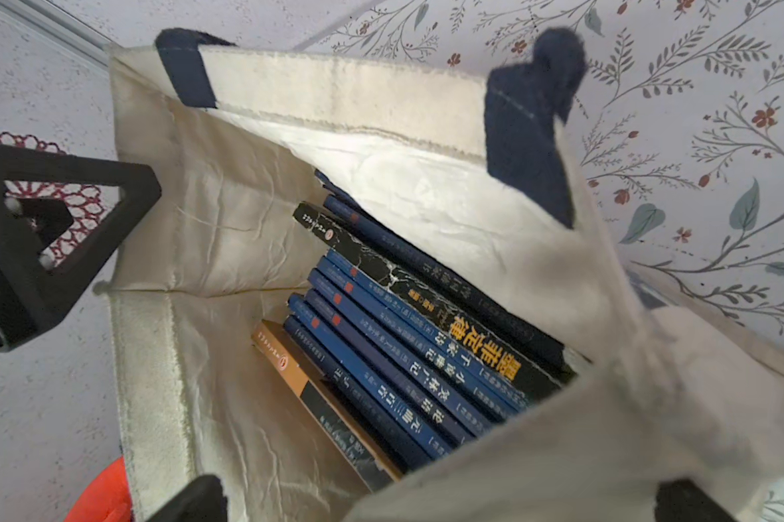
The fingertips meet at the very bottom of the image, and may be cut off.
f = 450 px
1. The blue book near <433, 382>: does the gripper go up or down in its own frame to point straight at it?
Down
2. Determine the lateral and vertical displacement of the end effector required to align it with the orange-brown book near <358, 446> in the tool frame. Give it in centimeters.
Left: 4.7 cm; down: 10.4 cm
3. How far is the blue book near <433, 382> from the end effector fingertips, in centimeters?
13.1 cm
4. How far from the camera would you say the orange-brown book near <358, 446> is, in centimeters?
23.6 cm
